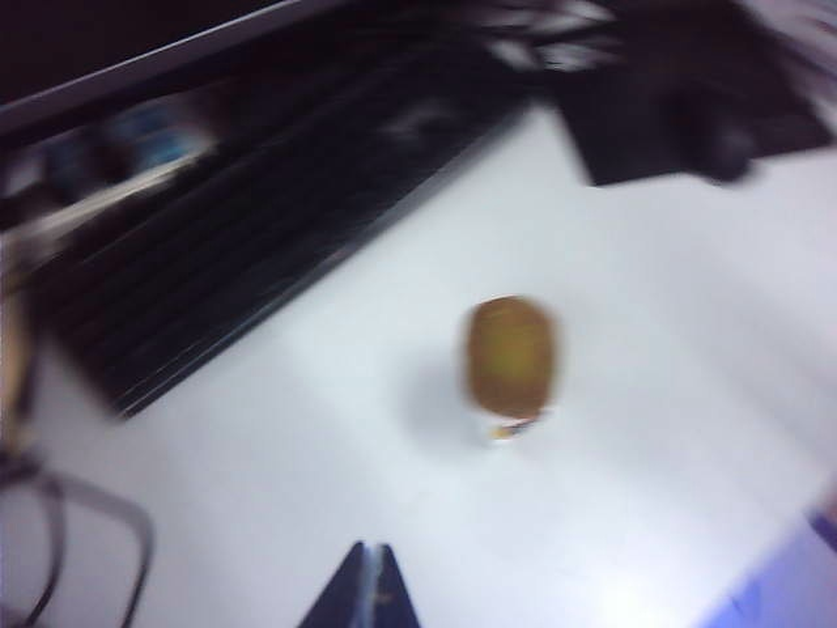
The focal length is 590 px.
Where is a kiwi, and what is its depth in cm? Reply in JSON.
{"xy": [510, 334], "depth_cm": 31.8}
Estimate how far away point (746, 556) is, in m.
0.362
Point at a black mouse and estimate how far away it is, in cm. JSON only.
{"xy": [713, 136], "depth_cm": 51.2}
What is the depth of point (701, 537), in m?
0.368
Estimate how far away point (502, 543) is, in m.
0.364
